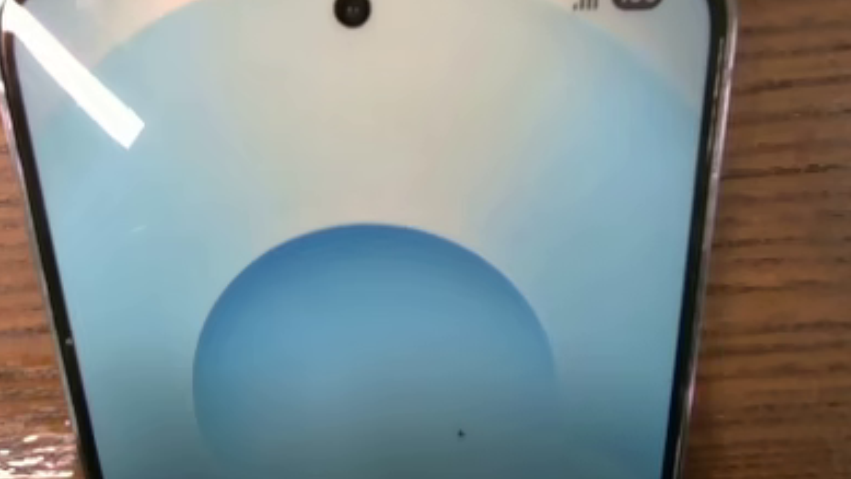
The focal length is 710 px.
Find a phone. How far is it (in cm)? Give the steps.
Location: (368, 143)
Endpoints: (51, 316), (696, 316)
Span in the image = 696 - 51 = 645 px
Real span ≈ 7.5 cm
Distance = focal length * real span / span in the image = 710 * 7.5 / 645 = 8.3 cm
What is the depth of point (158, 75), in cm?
7.3
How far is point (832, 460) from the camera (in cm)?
9.4
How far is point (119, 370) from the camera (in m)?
0.08
